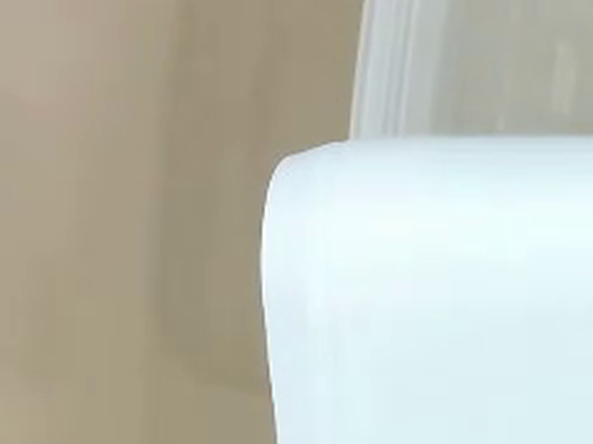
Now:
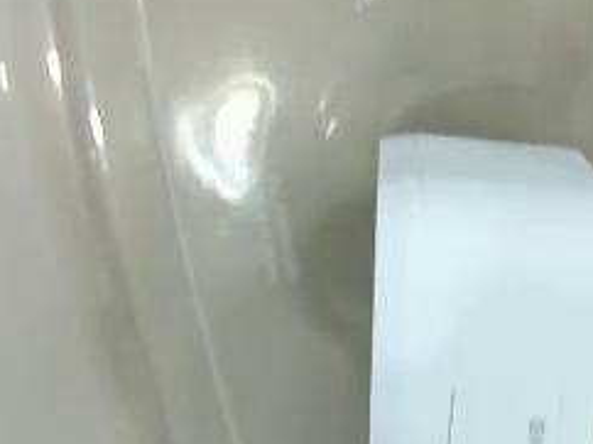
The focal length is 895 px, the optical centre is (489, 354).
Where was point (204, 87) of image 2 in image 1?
out of view
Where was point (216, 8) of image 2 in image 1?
out of view
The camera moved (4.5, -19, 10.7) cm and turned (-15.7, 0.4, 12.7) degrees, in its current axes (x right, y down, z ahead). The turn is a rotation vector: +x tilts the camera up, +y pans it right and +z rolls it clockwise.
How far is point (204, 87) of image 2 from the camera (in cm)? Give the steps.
In image 1: out of view, so can't triangulate
Estimated depth ≈ 21.3 cm
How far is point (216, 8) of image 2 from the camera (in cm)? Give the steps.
In image 1: out of view, so can't triangulate
Estimated depth ≈ 20.4 cm
